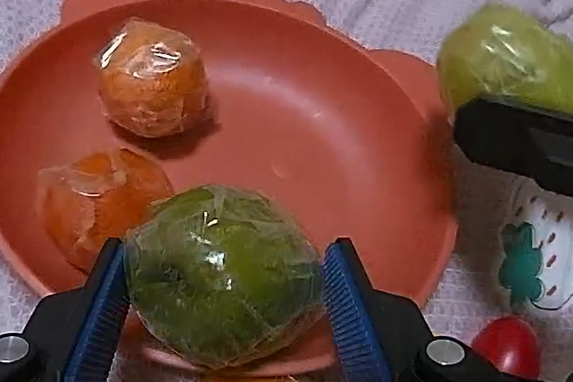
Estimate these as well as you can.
From the camera's view, the space between the red tomato seen at (505,340) and the green fruit seen at (223,268) lies on which side of the red tomato seen at (505,340), right or left? left
Which of the two gets the smaller horizontal pixel coordinate, the red tomato seen at (505,340) or the green fruit seen at (223,268)? the green fruit
